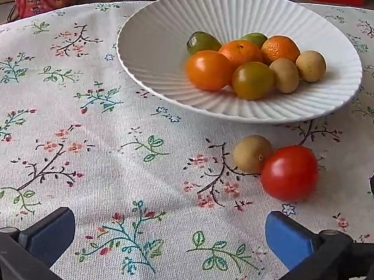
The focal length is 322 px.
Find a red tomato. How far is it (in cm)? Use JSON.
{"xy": [290, 173], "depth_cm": 17.9}
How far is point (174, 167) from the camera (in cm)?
21.1
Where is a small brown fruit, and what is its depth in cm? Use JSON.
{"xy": [252, 153], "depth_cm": 19.9}
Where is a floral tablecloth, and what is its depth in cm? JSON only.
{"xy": [51, 146], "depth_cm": 22.5}
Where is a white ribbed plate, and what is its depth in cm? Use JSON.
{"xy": [155, 60], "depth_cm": 25.8}
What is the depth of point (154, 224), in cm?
18.5
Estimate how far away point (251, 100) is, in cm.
23.1
